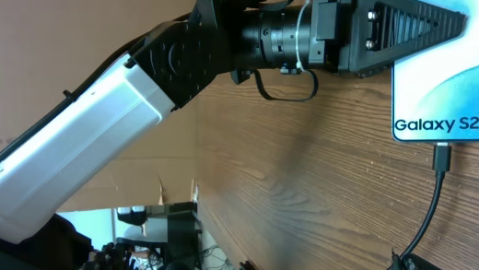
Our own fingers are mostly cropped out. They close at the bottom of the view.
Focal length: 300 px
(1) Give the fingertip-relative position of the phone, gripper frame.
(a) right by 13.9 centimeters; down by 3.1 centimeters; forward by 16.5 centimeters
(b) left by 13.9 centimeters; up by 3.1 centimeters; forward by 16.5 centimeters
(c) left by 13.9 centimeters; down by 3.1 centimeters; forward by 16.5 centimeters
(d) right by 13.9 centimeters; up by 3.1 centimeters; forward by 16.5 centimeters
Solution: (d)
